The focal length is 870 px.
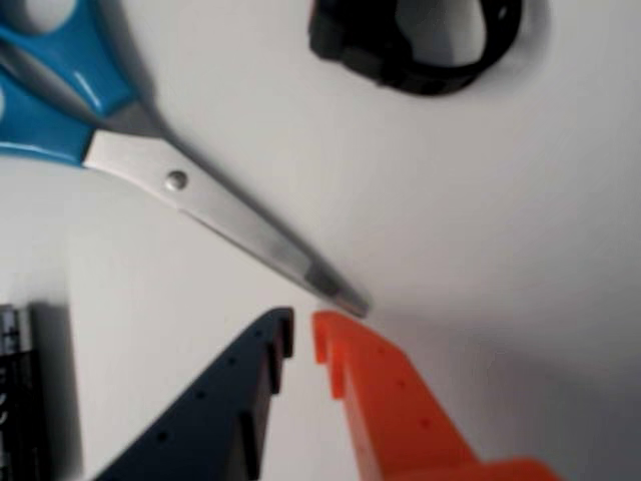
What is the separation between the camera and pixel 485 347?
20.0 cm

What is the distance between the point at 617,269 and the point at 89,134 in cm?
12.1

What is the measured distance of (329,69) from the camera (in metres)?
0.191

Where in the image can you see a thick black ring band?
(420,46)

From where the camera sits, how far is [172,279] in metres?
0.194

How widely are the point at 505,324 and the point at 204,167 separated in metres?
0.077

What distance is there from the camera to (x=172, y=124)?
190mm

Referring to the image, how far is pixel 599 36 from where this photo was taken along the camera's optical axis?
188 millimetres

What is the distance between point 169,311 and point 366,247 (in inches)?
1.81

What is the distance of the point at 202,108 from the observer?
0.623 ft

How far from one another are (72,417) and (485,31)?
0.408ft

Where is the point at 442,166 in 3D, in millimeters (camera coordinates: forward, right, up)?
(195, 27, 13)

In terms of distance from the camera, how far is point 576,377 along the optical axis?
202 millimetres

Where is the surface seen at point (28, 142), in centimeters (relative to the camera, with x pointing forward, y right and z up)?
(18.1, -6.0, 1.7)

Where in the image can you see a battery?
[15, 391]

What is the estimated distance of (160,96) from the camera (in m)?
0.189
